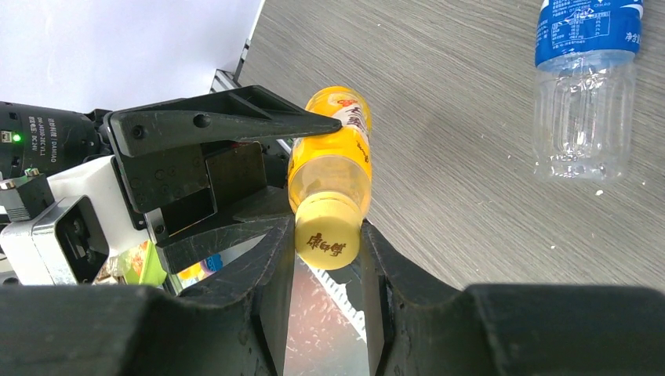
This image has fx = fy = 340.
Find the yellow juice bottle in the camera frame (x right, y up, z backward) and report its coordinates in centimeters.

-0.2, 1.4, -17.8

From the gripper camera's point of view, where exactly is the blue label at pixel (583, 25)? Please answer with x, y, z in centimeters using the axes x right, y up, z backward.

18.4, 12.1, -24.8

